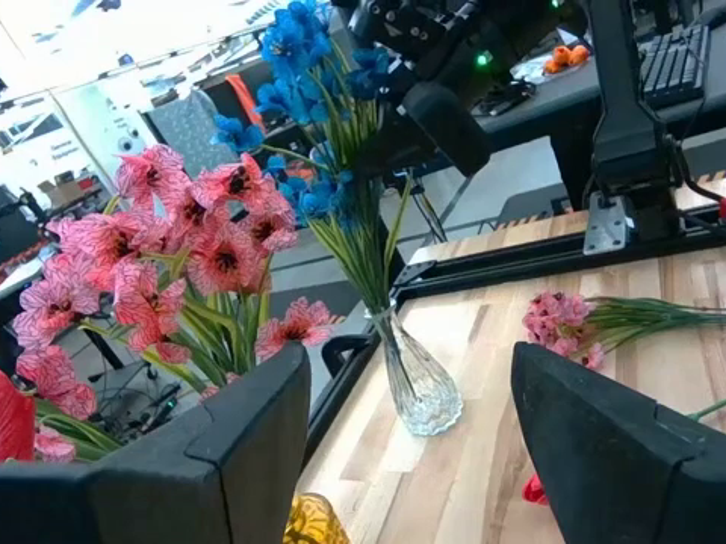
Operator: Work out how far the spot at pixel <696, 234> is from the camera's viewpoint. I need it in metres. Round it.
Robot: Around 0.56m.
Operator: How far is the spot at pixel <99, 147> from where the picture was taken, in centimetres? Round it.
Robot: Around 520cm.
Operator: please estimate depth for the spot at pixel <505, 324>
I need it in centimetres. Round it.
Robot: Around 60cm.
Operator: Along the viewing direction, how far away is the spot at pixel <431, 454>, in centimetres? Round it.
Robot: Around 47cm.
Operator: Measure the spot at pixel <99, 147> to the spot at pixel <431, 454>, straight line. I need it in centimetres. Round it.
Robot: Around 572cm.
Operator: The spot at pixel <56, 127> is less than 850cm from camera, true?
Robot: Yes.
